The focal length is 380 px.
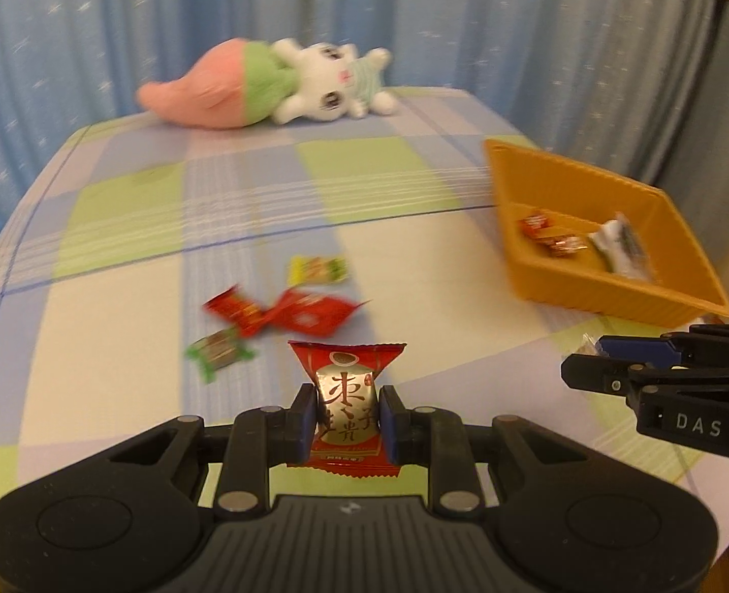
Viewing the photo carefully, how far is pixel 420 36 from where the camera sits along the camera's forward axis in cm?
64.7

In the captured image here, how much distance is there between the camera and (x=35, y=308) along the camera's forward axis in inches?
10.43

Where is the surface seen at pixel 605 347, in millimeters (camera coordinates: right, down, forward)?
(142, 29, 189)

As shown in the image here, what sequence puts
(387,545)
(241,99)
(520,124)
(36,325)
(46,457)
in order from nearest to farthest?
(387,545)
(46,457)
(36,325)
(241,99)
(520,124)

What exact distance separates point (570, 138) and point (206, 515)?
53.44 inches

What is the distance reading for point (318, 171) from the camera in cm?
42.7

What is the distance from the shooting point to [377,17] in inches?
25.14

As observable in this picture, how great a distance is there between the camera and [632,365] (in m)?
0.147

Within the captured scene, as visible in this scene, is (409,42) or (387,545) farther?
(409,42)

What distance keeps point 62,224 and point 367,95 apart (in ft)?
1.529

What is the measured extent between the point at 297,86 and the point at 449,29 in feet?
1.346

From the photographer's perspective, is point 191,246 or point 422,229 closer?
point 191,246

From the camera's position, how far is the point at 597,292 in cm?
28.3

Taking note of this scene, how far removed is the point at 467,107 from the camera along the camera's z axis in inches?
24.93

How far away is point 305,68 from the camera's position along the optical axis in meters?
0.460

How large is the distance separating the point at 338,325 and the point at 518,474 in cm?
20.0

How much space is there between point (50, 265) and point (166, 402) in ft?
0.762

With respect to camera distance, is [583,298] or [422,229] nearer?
[583,298]

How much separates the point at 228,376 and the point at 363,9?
0.755 m

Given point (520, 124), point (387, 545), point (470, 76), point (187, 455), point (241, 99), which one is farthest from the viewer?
point (520, 124)

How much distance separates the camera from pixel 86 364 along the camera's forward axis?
240mm

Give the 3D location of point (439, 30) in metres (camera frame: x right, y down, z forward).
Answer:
(0.161, -0.550, 0.637)

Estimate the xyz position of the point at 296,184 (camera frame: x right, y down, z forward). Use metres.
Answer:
(-0.075, -0.124, 0.405)
